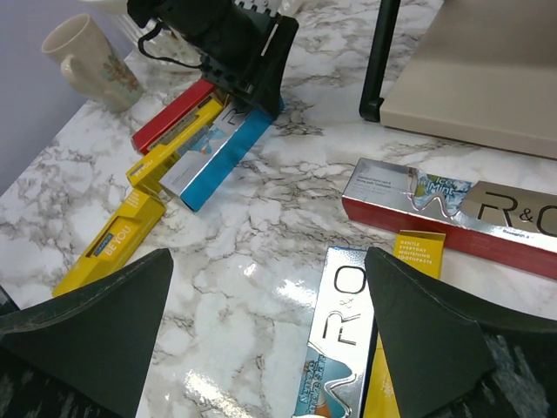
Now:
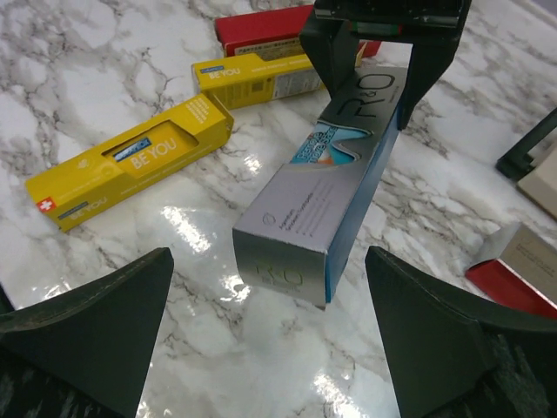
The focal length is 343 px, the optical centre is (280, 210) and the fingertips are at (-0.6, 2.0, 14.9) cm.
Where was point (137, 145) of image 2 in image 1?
[105, 240]
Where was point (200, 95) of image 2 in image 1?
[134, 190]
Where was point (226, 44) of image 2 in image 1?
[140, 149]
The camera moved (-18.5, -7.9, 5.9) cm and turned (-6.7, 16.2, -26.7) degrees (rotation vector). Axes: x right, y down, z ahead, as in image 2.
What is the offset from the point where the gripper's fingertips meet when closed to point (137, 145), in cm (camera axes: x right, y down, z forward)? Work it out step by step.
Match in image 1: (105, 240)
Lens distortion: small
With the camera's turn undone = (105, 240) rotated by (6.7, -16.2, 26.7) degrees = (-25, 76)
Shift in x = -25 - 137 = -162 px
Pixels from centre = -25 - 280 = -305 px
Depth = (focal length · move right - pixels from centre · move ahead) / shift = (343 · (-18.5) - (-305) · 5.9) / (-162) = (-6345.5 - (-1799.5)) / (-162) = -4546 / (-162) = 28.1 cm
Right of the camera = (x - centre x) · depth / focal length = (137 - 280) · 28.1 / 343 = -11.7 cm
Down from the camera = (y - centre y) · depth / focal length = (145 - 210) · 28.1 / 343 = -5.3 cm
From the fingertips = (right, down, depth) - fingertips = (-11.7, -5.3, 28.1) - (-0.6, 2.0, 14.9) = (-11.1, -7.3, 13.2) cm
Between the fingers? no
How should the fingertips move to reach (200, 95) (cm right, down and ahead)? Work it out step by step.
Match in image 1: (134, 190)
Lens distortion: small
With the camera's turn undone = (134, 190) rotated by (6.7, -16.2, 26.7) degrees = (40, 40)
Shift in x = 40 - 200 = -160 px
Pixels from centre = 40 - 280 = -240 px
Depth = (focal length · move right - pixels from centre · move ahead) / shift = (343 · (-18.5) - (-240) · 5.9) / (-160) = (-6345.5 - (-1416)) / (-160) = -4929.5 / (-160) = 30.8 cm
Right of the camera = (x - centre x) · depth / focal length = (200 - 280) · 30.8 / 343 = -7.2 cm
Down from the camera = (y - centre y) · depth / focal length = (95 - 210) · 30.8 / 343 = -10.3 cm
From the fingertips = (right, down, depth) - fingertips = (-7.2, -10.3, 30.8) - (-0.6, 2.0, 14.9) = (-6.6, -12.3, 15.9) cm
Between the fingers? no
